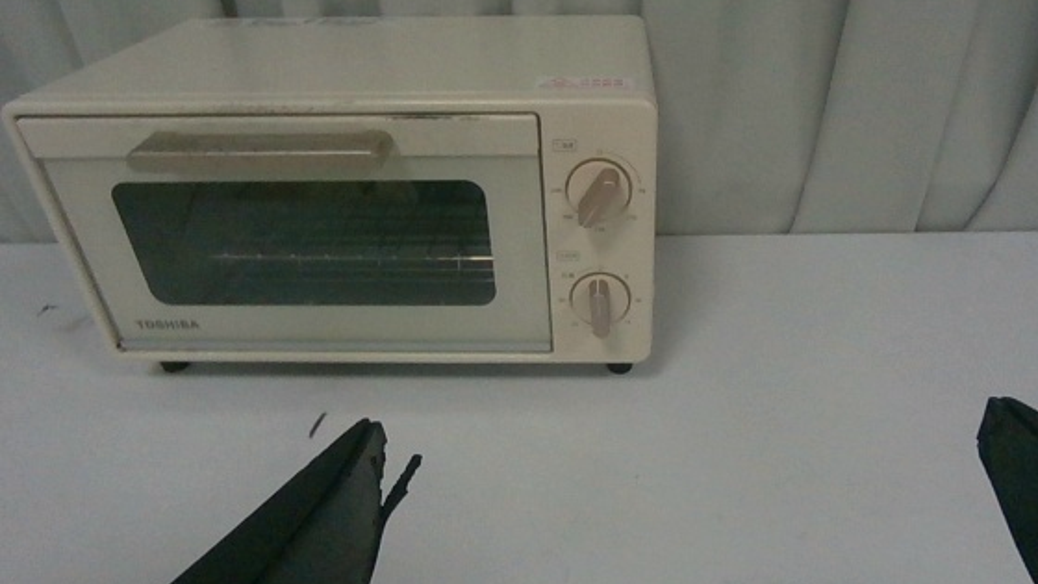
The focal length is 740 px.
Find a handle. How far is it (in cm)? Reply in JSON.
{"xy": [167, 152], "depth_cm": 36.1}
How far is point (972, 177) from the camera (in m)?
0.592
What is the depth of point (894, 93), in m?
0.532
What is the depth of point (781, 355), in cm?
53.0
